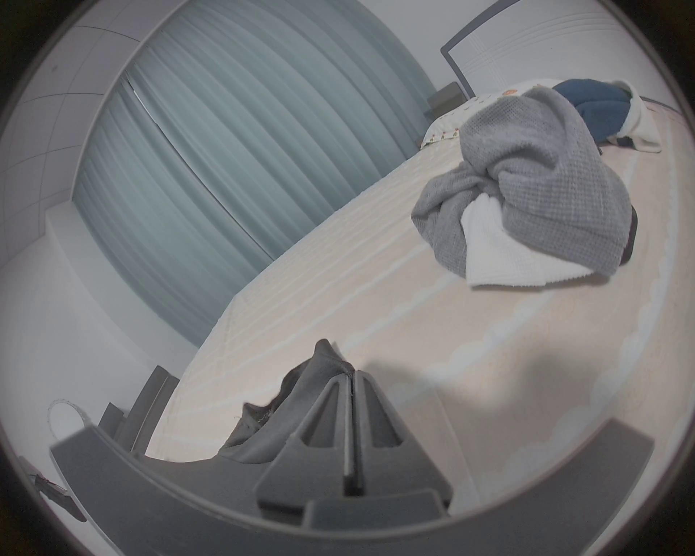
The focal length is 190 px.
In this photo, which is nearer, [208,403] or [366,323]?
[366,323]

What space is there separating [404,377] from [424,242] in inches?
7.00

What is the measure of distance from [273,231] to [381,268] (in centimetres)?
117.5

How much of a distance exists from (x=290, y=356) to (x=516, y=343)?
0.251 metres

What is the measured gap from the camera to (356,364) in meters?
0.168

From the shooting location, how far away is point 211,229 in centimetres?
118.2

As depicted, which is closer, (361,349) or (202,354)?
(361,349)

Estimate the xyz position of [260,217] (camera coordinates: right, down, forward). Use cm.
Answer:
(-59.4, -42.2, 119.1)

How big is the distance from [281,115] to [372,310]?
4.445 ft

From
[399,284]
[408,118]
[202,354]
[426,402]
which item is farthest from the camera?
[408,118]

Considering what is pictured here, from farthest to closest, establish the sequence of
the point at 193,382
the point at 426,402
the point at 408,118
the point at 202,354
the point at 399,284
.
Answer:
1. the point at 408,118
2. the point at 202,354
3. the point at 193,382
4. the point at 399,284
5. the point at 426,402

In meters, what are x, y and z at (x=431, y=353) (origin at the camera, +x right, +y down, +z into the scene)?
(0.065, 0.057, 0.131)

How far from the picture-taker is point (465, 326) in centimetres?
12.8

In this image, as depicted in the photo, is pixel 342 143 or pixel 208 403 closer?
pixel 208 403

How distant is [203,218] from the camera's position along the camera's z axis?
44.82 inches

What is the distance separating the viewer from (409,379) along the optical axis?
127 millimetres

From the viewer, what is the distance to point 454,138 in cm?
57.4

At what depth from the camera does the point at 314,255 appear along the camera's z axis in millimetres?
545

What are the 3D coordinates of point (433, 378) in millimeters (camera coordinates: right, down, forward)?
(61, 70, 117)

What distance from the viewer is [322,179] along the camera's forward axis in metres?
1.131

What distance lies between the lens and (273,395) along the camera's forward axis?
0.204 meters

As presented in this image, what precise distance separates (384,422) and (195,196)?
5.316 ft

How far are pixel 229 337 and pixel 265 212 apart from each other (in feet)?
3.057
